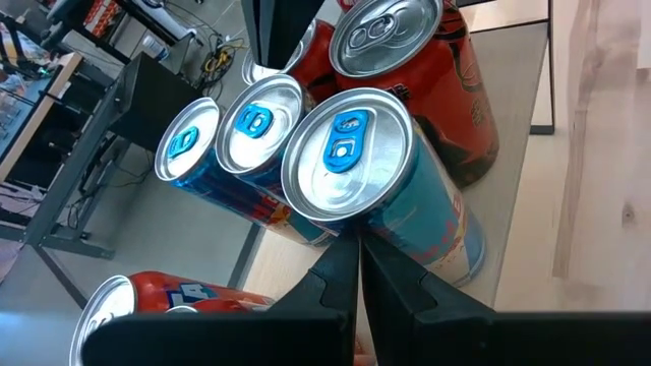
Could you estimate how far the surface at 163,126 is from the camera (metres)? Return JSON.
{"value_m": 2.064}
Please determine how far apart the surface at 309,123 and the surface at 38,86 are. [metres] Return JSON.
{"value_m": 2.751}
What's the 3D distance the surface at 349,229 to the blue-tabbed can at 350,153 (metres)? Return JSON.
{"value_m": 0.026}
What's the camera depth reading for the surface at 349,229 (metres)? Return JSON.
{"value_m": 0.105}
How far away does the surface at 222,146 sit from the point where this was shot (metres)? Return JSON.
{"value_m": 0.154}
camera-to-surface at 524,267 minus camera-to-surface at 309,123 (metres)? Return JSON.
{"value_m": 0.181}
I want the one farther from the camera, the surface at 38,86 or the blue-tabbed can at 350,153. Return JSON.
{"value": "surface at 38,86"}
